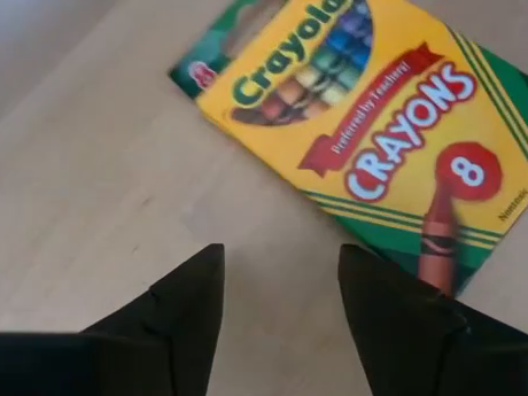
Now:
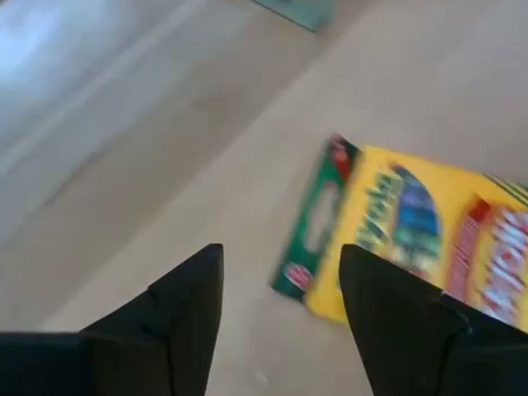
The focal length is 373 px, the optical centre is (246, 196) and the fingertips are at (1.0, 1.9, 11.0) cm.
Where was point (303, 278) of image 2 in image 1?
[205, 77]
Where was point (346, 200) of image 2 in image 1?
[283, 9]
